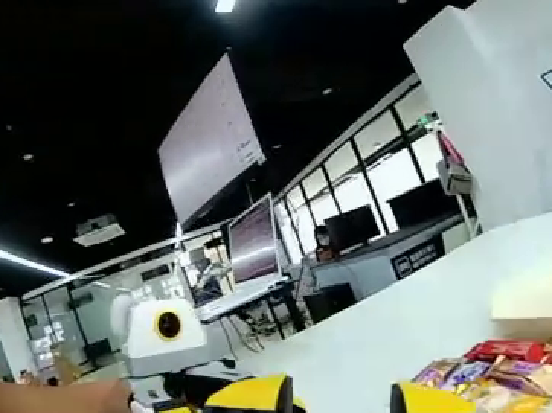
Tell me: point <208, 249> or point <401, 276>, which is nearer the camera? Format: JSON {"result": "point <401, 276>"}
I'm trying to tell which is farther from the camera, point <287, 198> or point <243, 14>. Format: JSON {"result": "point <287, 198>"}
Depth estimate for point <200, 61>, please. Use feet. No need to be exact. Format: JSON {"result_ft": 8}
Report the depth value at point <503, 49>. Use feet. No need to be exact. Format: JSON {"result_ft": 6}
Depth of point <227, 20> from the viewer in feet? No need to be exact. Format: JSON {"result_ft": 7}
